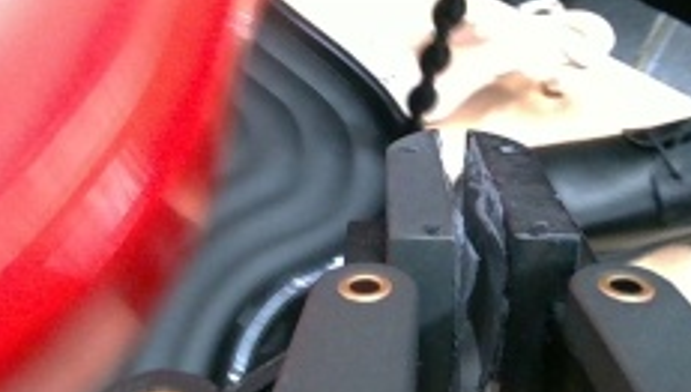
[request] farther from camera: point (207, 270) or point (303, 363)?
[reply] It's point (207, 270).
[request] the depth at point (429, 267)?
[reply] It's roughly 8.1 centimeters from the lens.
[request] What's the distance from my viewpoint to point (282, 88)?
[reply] It's roughly 34.1 centimeters from the lens.
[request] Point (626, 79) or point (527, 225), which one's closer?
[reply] Point (527, 225), by the look of it.
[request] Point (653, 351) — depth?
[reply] 6.1 centimeters from the camera.
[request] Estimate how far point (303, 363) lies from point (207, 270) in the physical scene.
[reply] Just about 24.3 centimeters.
